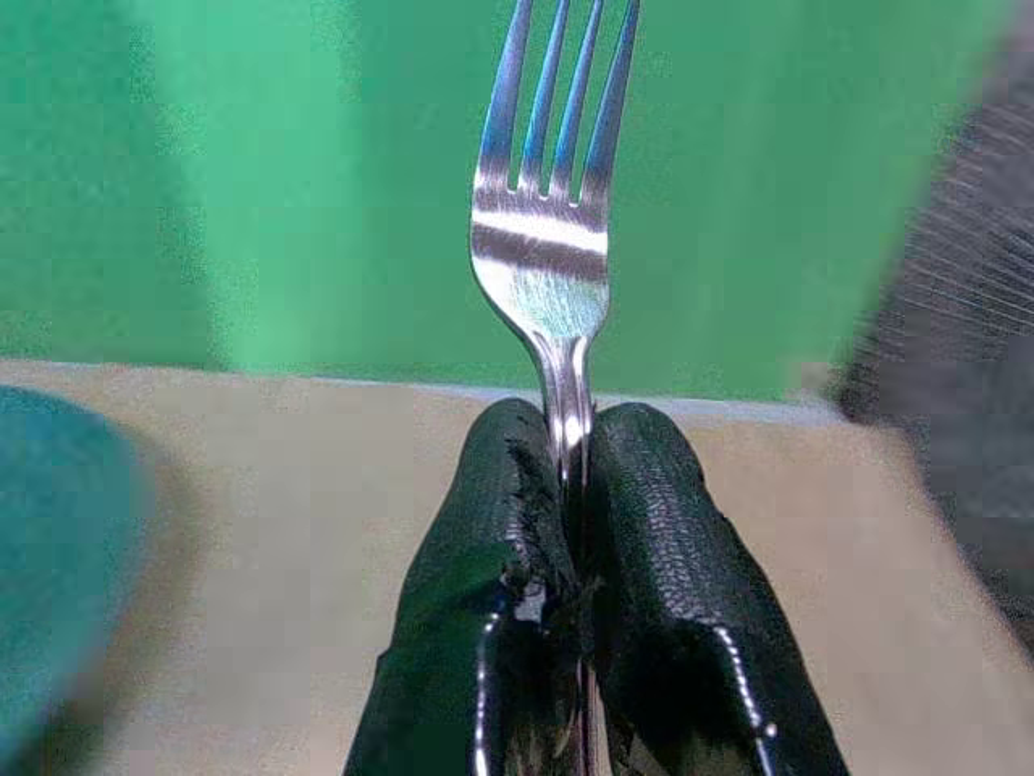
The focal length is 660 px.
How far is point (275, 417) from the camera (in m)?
0.344
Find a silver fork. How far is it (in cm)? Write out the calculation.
Pixel: (537, 243)
Opposite edges: (474, 266), (605, 279)
Apparent size = sqrt((605 - 474)^2 + (279 - 266)^2) = 132 px
Actual size ≈ 2.3 cm
Depth = focal length * actual size / apparent size = 660 * 2.3 / 132 = 11.5 cm
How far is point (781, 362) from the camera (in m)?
0.371
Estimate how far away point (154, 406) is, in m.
0.347
